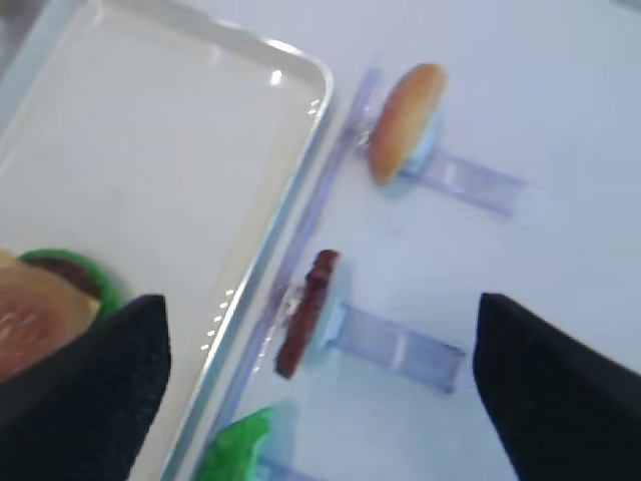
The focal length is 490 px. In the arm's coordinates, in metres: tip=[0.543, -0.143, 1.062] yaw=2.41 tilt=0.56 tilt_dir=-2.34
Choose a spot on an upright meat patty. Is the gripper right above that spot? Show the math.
Upright meat patty: at (308, 310)
Spot straight below the gripper: (312, 317)
Error right in the image ≈ -0.002 m
Error up in the image ≈ 0.005 m
Image right, in the arm's axes = (cos(yaw), sin(yaw)) = (cos(2.41), sin(2.41)) = (-0.744, 0.668)
Image up, in the arm's axes = (-sin(yaw), cos(yaw)) = (-0.668, -0.744)
Move = error right * image right + error up * image up = -0.002 * (-0.744, 0.668) + 0.005 * (-0.668, -0.744) = (-0.002, -0.005) m
Goal = tip + move = (0.543, -0.143) + (-0.002, -0.005) = (0.541, -0.148) m
Length of the move = sqrt((-0.002)^2 + (-0.005)^2) = 0.005 m
Lined up (within 0.02 m)? 0.005 < 0.02, so yes
